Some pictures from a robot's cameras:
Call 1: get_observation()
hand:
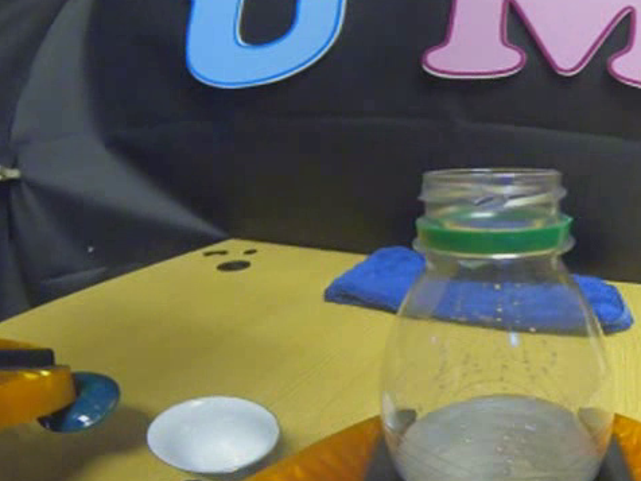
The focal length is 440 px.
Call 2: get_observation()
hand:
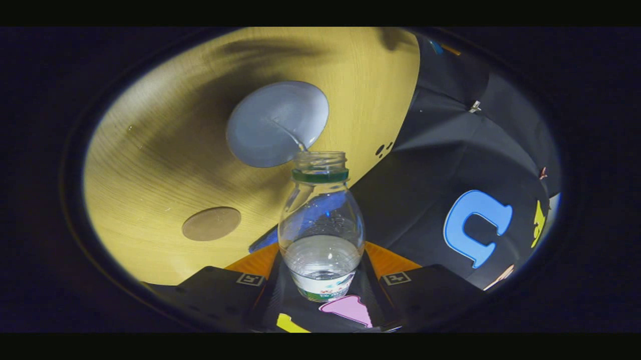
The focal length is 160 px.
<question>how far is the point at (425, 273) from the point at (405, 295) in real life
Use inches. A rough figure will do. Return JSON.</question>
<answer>{"result_in": 1}</answer>
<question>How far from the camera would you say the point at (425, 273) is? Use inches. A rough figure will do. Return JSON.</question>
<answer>{"result_in": 3}</answer>
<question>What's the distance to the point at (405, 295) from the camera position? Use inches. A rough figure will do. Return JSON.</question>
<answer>{"result_in": 2}</answer>
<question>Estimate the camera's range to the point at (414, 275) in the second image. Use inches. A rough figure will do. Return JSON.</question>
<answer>{"result_in": 3}</answer>
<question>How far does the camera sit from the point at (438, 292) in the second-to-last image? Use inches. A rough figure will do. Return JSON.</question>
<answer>{"result_in": 4}</answer>
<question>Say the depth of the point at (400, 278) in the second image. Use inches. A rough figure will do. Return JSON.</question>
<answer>{"result_in": 3}</answer>
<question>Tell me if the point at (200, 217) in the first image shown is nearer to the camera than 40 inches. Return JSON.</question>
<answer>{"result": true}</answer>
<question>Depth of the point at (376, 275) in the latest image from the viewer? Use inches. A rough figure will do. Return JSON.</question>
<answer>{"result_in": 3}</answer>
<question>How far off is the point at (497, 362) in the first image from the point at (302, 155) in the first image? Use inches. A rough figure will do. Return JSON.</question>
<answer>{"result_in": 24}</answer>
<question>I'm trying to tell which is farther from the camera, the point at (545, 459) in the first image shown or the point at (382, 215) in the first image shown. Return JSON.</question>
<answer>{"result": "point at (382, 215) in the first image shown"}</answer>
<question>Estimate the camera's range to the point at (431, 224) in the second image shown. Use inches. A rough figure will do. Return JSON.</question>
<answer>{"result_in": 16}</answer>
